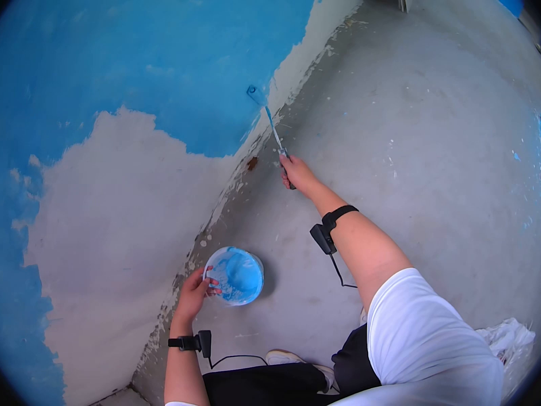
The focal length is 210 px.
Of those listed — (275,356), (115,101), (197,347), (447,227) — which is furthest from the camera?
(275,356)

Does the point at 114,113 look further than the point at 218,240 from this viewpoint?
No

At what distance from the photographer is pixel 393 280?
0.762 ft

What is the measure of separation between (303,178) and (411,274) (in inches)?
12.40

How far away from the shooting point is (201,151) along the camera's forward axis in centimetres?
50.3

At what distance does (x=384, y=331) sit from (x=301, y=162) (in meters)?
0.419

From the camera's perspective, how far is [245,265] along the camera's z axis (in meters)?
0.664

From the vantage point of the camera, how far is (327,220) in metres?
0.394

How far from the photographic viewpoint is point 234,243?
0.725m

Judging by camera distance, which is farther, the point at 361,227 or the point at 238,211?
the point at 238,211

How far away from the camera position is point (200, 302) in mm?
451

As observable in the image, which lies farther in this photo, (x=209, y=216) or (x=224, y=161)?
(x=209, y=216)

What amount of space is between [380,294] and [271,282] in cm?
49.8

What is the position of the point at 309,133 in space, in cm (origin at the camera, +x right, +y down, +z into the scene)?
(13.7, -24.0, 68.9)

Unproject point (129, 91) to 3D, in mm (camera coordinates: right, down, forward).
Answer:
(-227, -176, 243)

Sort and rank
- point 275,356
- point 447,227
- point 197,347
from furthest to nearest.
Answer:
point 275,356 > point 447,227 > point 197,347

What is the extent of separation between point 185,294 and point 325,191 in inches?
15.81

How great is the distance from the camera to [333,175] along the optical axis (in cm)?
65.2

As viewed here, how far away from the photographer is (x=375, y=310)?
22.0 cm

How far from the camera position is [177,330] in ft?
1.217

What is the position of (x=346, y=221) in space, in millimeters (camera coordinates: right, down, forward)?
(134, 34, 351)

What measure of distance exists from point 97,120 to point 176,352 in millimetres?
472

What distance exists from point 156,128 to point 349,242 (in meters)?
0.411
